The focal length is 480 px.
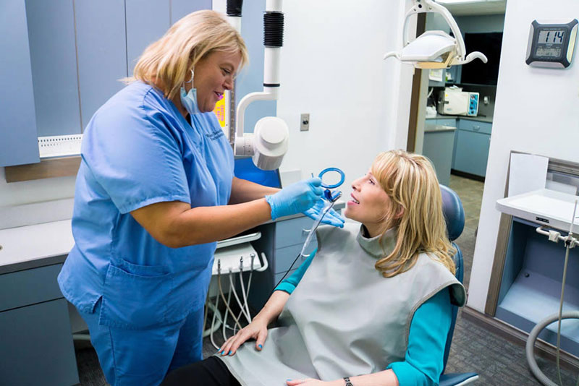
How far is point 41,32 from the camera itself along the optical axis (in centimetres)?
181

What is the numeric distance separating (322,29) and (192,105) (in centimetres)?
167

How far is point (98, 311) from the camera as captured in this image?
1.25m

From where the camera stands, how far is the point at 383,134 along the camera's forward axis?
3148 mm

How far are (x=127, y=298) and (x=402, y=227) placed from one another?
0.75 meters

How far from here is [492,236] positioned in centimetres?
246

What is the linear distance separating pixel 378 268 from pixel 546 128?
1356mm

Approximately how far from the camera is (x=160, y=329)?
1289 millimetres

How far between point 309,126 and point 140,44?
41.6 inches

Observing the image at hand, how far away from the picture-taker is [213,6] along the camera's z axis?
7.19 ft

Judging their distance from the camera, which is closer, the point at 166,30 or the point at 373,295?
the point at 373,295

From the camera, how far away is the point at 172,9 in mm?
2094

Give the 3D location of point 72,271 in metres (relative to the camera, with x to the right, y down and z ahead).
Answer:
(-0.60, 0.22, 1.32)

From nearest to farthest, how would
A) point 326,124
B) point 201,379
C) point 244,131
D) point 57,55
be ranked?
point 201,379, point 57,55, point 244,131, point 326,124

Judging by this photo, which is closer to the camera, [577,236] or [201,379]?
[201,379]

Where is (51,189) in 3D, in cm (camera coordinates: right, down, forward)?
(-101, -2, 204)

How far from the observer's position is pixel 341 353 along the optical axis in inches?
48.8

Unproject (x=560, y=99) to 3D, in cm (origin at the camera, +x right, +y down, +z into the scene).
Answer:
(120, -41, 211)

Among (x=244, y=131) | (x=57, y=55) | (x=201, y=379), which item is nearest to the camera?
(x=201, y=379)

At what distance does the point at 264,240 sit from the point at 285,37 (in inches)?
42.5

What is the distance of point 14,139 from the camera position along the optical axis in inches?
68.7

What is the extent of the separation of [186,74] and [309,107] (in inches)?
63.5

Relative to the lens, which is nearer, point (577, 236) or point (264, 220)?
point (264, 220)
